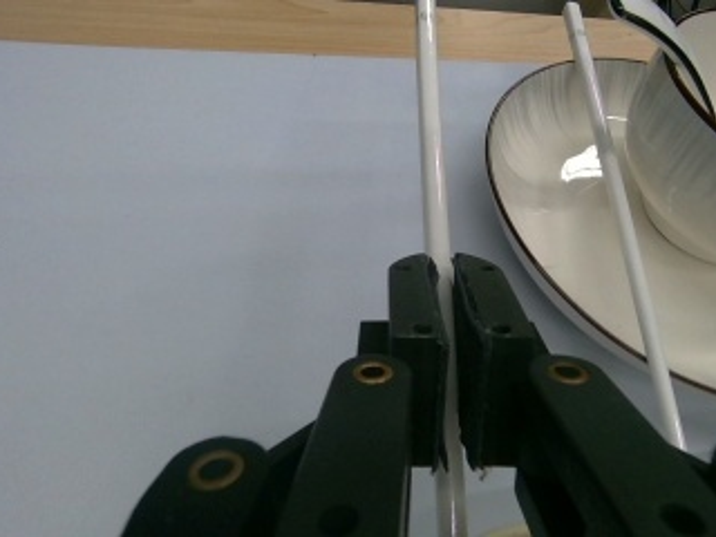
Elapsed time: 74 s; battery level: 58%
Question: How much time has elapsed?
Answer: The elapsed time is 74 seconds.

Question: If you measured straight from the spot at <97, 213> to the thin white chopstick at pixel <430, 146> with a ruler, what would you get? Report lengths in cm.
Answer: I get 13.4 cm.

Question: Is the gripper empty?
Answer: No, the gripper is holding a thin white stick.

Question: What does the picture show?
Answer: A dark gripper holds a thin white stick over a pale blue-grey surface, beside a dark-rimmed plate with a cup and another white stick.

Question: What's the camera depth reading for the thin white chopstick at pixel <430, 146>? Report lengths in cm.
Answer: The depth is 13.3 cm.

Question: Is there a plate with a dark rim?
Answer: Yes, on the right.

